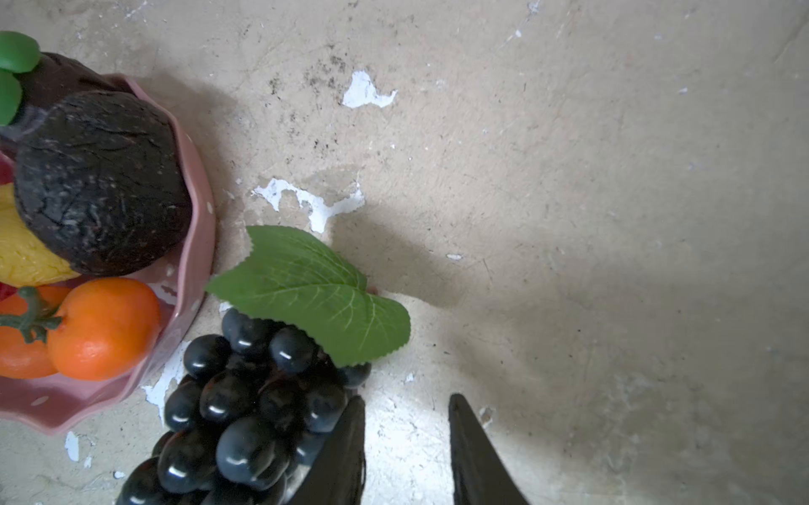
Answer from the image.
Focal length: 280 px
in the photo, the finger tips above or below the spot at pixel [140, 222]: Below
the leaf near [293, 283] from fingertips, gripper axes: 4.0 cm to the left; 3.3 cm up; 2.4 cm forward
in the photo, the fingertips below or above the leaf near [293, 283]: Below
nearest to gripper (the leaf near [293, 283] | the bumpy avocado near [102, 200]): The leaf
